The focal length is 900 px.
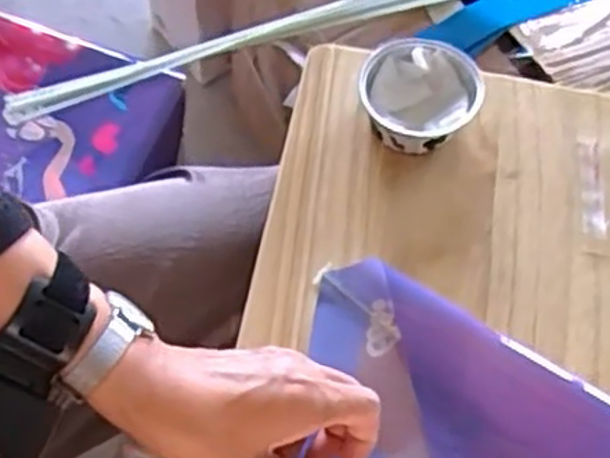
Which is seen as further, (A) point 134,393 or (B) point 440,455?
(B) point 440,455

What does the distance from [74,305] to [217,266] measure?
0.642 feet

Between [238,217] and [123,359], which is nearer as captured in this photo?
[123,359]

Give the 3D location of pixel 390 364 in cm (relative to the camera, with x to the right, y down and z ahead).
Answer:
(5.3, 8.5, 56.6)

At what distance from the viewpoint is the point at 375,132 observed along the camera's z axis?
645mm

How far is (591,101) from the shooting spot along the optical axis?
0.664 metres

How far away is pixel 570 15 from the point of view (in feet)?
3.148

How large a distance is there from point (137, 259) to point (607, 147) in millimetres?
340

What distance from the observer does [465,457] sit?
1.739ft

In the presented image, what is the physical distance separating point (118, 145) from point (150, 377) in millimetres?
560

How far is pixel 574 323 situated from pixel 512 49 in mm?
431

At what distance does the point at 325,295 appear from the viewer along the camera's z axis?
58.6cm

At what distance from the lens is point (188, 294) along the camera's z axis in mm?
620

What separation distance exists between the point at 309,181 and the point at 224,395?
0.738ft

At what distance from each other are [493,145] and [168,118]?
474 millimetres

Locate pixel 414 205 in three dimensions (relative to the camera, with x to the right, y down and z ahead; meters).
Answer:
(0.075, -0.016, 0.628)

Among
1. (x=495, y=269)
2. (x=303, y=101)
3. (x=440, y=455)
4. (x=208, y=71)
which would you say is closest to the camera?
(x=440, y=455)

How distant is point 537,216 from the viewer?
2.043 feet

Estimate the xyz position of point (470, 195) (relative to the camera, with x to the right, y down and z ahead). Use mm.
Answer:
(113, -23, 629)

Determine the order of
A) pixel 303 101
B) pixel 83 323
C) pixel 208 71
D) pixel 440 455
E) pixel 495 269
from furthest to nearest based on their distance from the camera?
pixel 208 71 > pixel 303 101 > pixel 495 269 > pixel 440 455 > pixel 83 323

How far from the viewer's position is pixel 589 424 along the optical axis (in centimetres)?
53.3

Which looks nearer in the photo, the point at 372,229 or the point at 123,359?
the point at 123,359

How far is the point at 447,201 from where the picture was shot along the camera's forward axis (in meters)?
0.629
